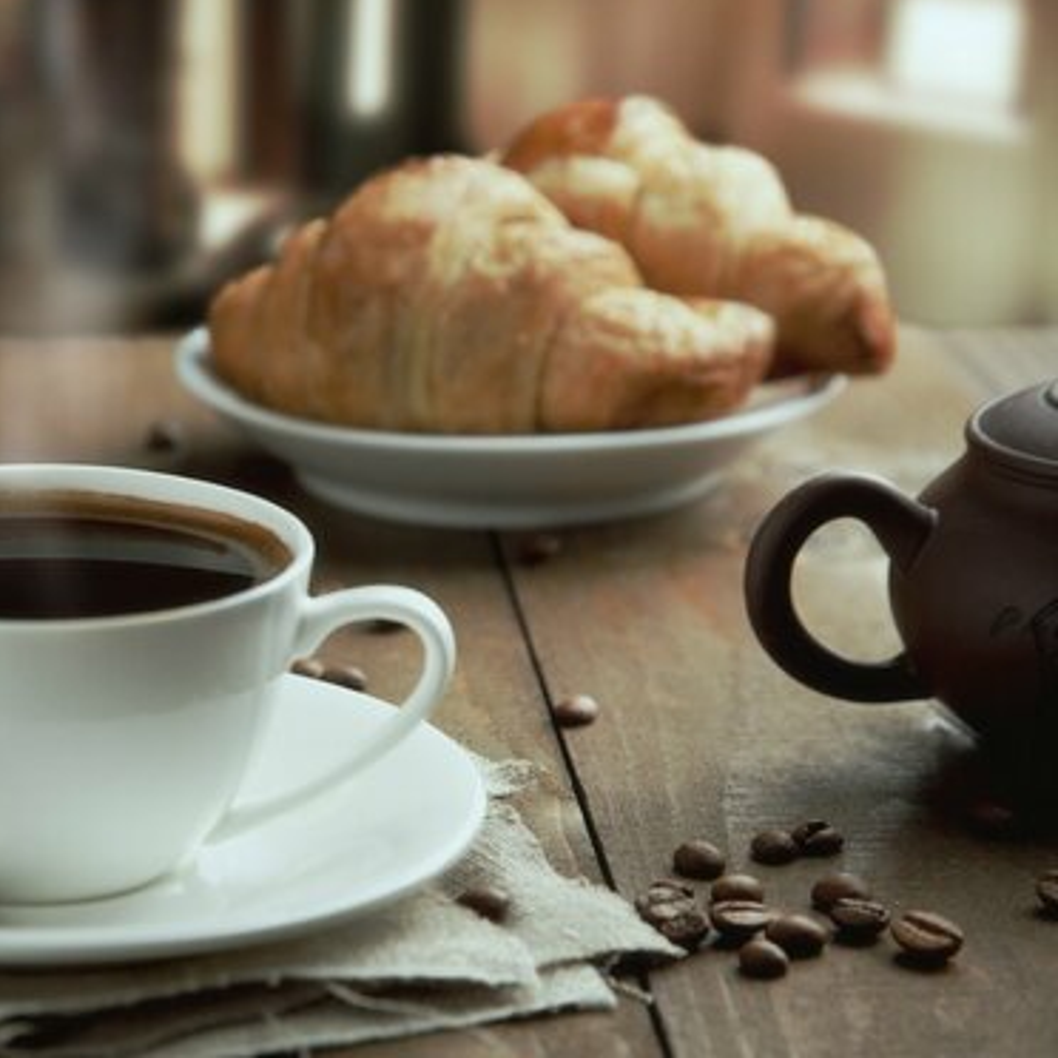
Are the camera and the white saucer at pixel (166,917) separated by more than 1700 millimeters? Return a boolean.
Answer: false
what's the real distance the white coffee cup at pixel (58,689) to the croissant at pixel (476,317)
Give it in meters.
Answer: About 0.330 meters, straight-line.
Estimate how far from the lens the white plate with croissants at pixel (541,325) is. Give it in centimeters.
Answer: I'd say 101.3 centimeters.
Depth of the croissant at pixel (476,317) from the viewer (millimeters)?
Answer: 1015 millimeters.
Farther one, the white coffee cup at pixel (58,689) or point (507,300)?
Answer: Point (507,300) is deeper.
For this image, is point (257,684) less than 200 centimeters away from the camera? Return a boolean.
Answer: true
